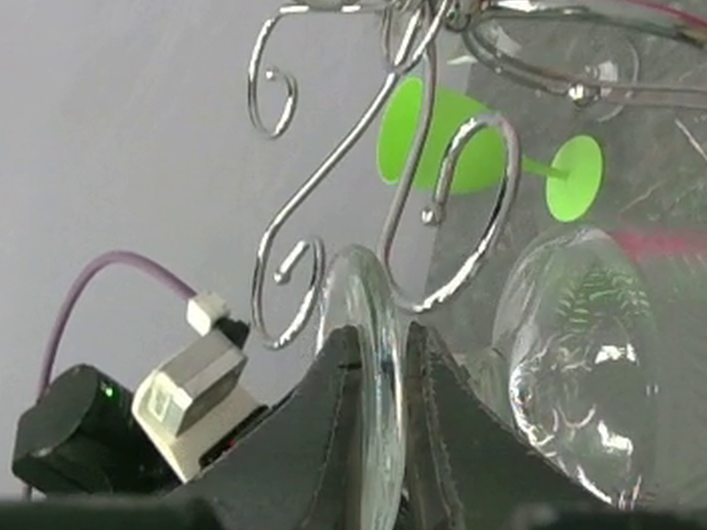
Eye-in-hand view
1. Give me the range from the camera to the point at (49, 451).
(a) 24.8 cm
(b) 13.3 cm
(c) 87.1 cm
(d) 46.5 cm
(d)
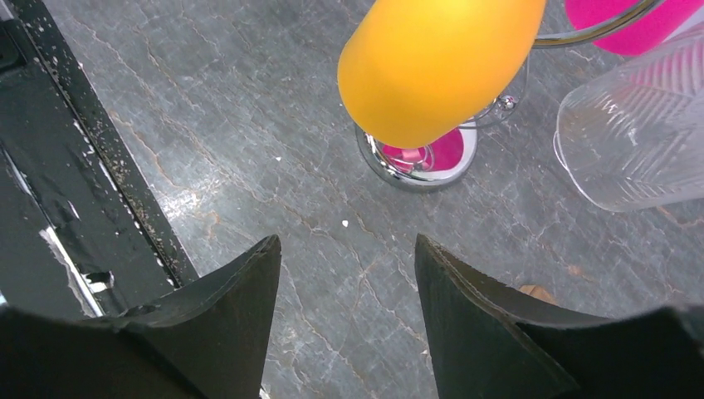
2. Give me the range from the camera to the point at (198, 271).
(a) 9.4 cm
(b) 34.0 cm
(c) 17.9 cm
(b)
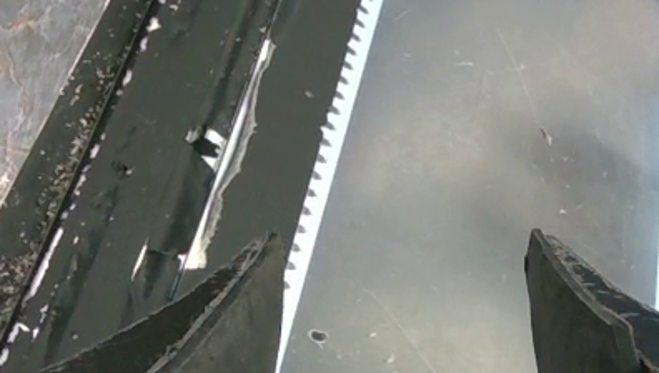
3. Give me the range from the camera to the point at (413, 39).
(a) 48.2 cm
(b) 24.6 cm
(a)
